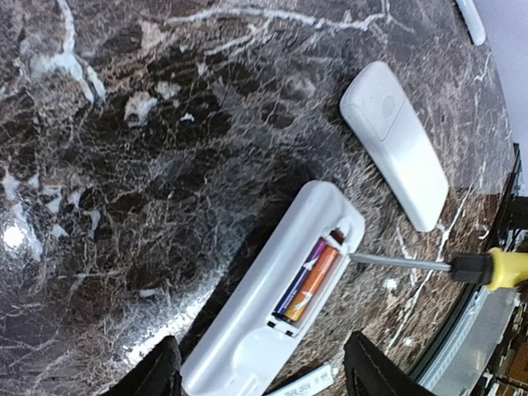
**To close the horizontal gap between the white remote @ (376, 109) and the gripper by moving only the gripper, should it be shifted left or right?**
Right.

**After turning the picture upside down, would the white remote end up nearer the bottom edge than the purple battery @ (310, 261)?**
Yes.

